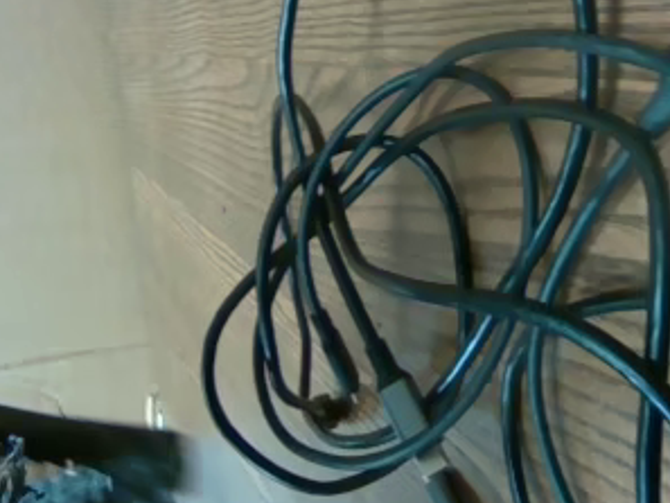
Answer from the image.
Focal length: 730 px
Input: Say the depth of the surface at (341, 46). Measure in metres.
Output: 0.289 metres.
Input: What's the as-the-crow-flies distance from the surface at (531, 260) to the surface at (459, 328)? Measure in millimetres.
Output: 58 millimetres.
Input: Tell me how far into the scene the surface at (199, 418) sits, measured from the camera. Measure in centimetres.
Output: 70.6 centimetres.
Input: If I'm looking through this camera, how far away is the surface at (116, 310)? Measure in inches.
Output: 35.5 inches.
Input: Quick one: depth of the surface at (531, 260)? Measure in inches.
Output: 7.3 inches.
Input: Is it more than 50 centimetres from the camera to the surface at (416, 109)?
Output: No.
